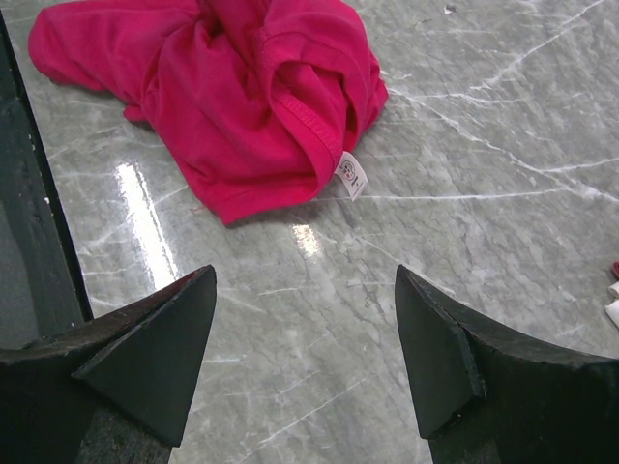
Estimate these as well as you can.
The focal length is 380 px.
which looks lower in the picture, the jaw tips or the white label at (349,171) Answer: the jaw tips
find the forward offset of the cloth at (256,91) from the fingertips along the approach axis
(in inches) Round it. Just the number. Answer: 7
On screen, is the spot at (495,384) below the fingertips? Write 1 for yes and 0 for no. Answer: 1
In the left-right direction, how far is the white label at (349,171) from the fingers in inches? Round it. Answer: right by 1
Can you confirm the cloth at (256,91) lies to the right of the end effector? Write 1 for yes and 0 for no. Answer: 0
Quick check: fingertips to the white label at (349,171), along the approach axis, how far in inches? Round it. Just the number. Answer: 5
